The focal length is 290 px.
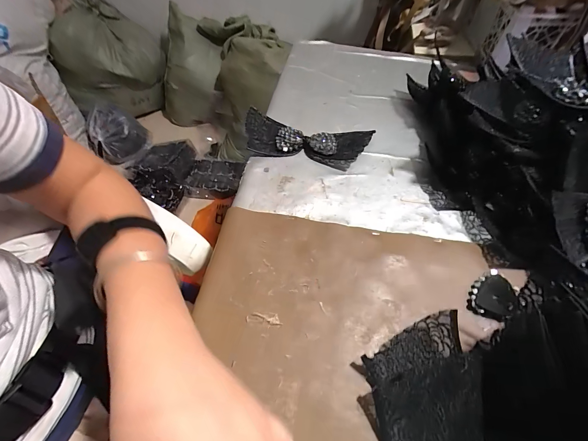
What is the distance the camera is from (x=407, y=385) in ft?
0.819

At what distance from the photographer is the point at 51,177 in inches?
10.50

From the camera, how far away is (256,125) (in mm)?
459

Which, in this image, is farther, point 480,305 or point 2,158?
point 480,305

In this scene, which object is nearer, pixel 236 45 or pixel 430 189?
pixel 430 189

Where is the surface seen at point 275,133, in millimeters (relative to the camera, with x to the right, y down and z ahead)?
(-30, -139, 463)

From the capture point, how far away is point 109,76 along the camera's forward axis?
1286mm

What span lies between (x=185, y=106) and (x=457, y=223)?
1.487 m

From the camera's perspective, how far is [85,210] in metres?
0.285

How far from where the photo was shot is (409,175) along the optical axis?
0.433m

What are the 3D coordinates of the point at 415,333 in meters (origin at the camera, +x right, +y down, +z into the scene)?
(0.115, 0.107, 0.275)

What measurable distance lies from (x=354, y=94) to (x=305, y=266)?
0.385 meters

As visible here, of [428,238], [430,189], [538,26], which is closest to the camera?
[428,238]

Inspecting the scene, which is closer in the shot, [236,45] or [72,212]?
[72,212]

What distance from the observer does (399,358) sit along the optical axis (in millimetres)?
269

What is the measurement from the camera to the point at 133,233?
248 mm

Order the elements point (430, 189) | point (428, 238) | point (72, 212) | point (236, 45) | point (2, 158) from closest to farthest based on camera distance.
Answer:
1. point (2, 158)
2. point (72, 212)
3. point (428, 238)
4. point (430, 189)
5. point (236, 45)

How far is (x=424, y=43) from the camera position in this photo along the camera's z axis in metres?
0.704

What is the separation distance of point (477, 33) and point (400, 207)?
58.6 centimetres

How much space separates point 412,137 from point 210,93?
3.819 ft

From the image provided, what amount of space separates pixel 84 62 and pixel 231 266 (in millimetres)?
1462

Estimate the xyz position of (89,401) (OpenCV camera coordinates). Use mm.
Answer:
(-213, 189, 301)

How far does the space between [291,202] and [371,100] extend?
0.293 meters
